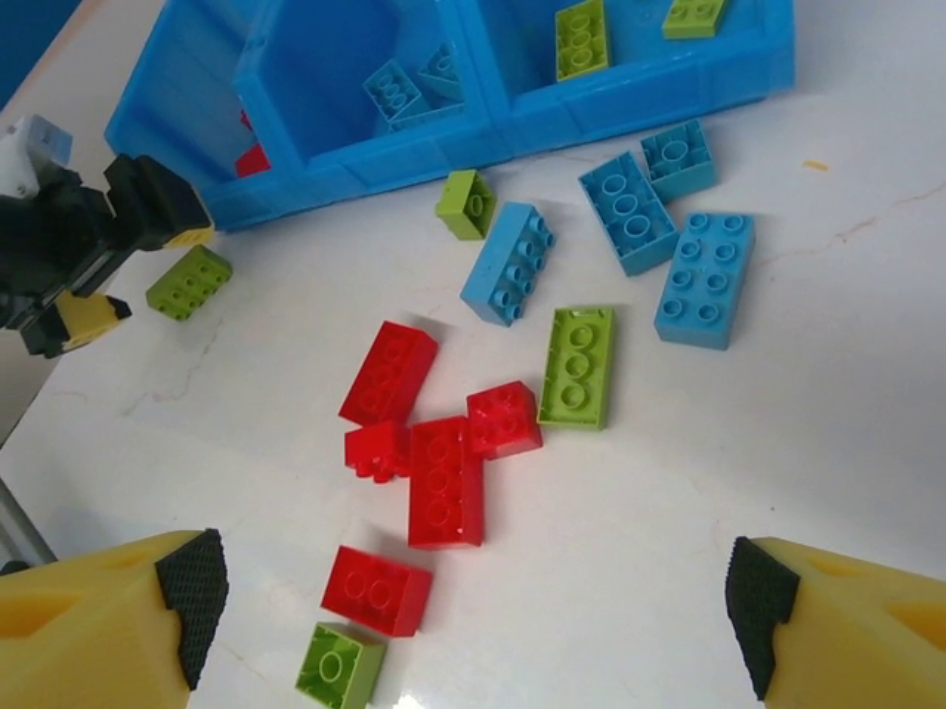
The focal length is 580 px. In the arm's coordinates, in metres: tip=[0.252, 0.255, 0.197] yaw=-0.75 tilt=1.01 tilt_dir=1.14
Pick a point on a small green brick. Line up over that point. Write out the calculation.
Small green brick: pixel (337, 668)
Going straight down, the gripper lands at: (669, 613)
Gap right in the image ≈ -0.161 m
Gap up in the image ≈ -0.024 m
Image right, in the arm's axes = (cos(yaw), sin(yaw)) = (cos(-0.75), sin(-0.75)) = (0.732, -0.682)
Image up, in the arm's axes = (-sin(yaw), cos(yaw)) = (0.682, 0.732)
Move = gap right × image right + gap up × image up = -0.161 × (0.732, -0.682) + (-0.024) × (0.682, 0.732) = (-0.134, 0.092) m
Target = tip + move = (0.252, 0.255) + (-0.134, 0.092) = (0.118, 0.347) m
Distance to move = √((-0.134)² + 0.092²) = 0.163 m
Already lined up (within 0.02 m)? 0.163 ≥ 0.02, so no
